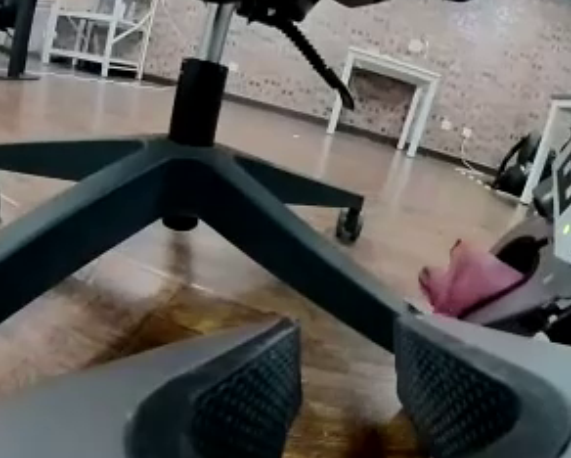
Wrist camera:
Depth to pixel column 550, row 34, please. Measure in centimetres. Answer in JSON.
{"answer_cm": 205}
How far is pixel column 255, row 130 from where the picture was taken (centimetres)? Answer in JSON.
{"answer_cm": 161}
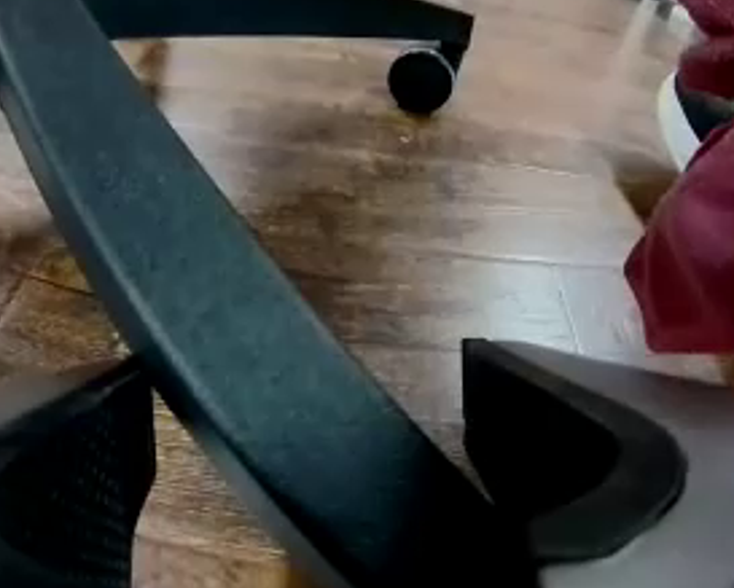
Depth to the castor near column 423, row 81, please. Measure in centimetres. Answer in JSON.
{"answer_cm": 33}
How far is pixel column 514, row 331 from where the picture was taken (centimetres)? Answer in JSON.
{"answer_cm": 24}
